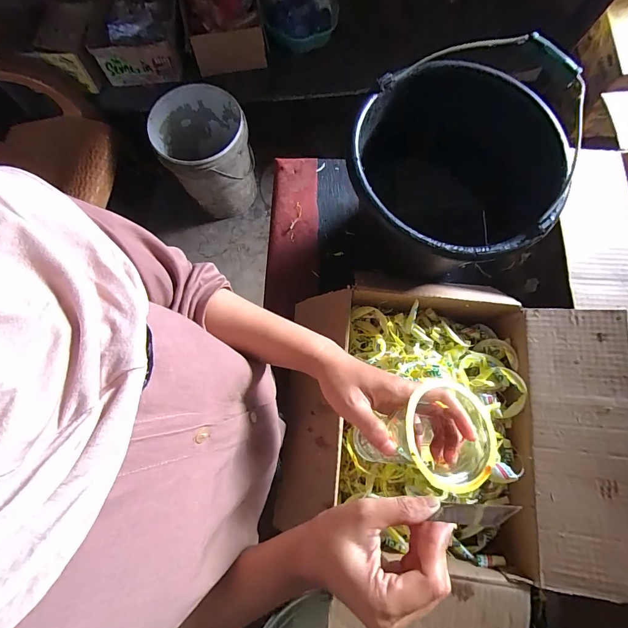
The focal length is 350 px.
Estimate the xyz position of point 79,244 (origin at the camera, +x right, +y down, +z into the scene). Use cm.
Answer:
(-14.6, -4.3, 21.5)

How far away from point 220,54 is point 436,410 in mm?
1344

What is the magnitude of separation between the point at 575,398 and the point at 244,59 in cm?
132.6

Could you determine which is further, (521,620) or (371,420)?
(521,620)

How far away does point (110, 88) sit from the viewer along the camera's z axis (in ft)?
3.735

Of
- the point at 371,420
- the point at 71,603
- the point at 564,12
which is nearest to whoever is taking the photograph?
the point at 71,603

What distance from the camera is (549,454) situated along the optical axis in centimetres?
42.5

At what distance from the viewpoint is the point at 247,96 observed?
1.257 m

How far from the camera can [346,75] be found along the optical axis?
119.1 centimetres

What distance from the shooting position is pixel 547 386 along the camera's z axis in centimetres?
44.4

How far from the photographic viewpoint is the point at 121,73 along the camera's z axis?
1.113 meters

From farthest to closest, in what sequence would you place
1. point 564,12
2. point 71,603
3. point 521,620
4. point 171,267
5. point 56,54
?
point 564,12 > point 56,54 > point 521,620 > point 171,267 > point 71,603

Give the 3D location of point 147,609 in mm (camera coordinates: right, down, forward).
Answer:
(-96, 170, 201)

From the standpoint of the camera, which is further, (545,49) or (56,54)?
(56,54)

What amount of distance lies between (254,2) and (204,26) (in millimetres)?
173

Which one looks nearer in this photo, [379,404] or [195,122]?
[379,404]

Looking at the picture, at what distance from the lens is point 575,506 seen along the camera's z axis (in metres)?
0.407

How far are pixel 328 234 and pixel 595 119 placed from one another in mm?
1178

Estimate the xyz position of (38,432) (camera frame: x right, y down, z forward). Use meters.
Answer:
(-0.127, 0.055, 0.159)

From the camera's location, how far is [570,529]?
40.3 centimetres

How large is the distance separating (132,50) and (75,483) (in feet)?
4.406

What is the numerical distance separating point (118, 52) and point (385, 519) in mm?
1430

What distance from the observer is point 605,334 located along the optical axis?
1.446 ft
